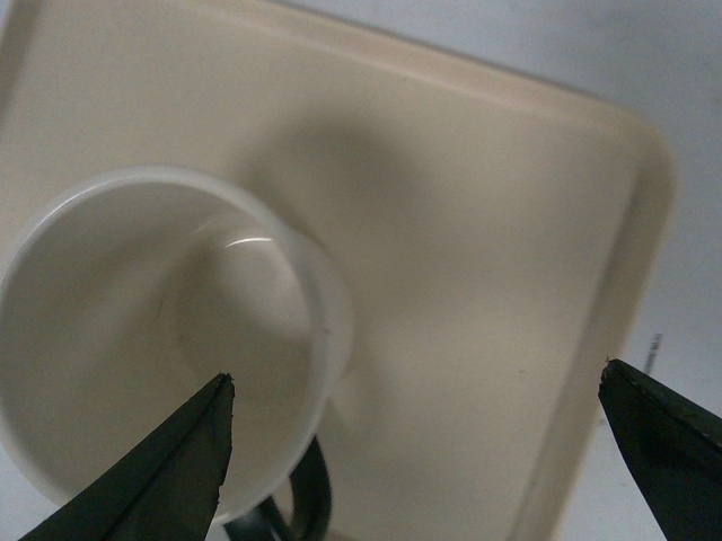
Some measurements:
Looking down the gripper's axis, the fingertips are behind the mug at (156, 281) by 9.0 centimeters.
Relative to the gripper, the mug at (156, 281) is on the left.
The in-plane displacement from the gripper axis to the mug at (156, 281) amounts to 9.7 centimeters left and 2.9 centimeters down.
